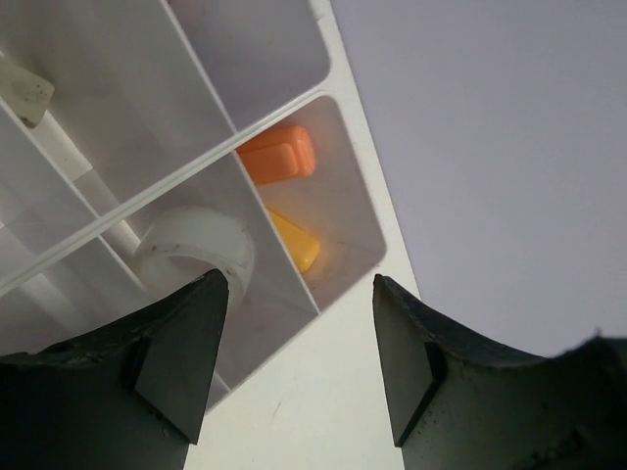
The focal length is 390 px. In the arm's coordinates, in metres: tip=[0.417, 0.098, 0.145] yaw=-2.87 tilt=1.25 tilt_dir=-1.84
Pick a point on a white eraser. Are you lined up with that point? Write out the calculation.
White eraser: at (24, 90)
Spot straight below the gripper: (118, 274)
Error right in the picture ≈ -0.059 m
Error up in the picture ≈ 0.078 m
Picture right, in the arm's axes = (cos(yaw), sin(yaw)) = (cos(-2.87), sin(-2.87)) = (-0.963, -0.268)
Picture up, in the arm's axes = (-sin(yaw), cos(yaw)) = (0.268, -0.963)
Move = error right * picture right + error up * picture up = -0.059 * (-0.963, -0.268) + 0.078 * (0.268, -0.963) = (0.078, -0.059) m
Goal = tip + move = (0.417, 0.098) + (0.078, -0.059) = (0.495, 0.039) m
Length of the move = sqrt(0.078^2 + (-0.059)^2) = 0.098 m
Lined up (within 0.02 m)? 0.098 >= 0.02, so no
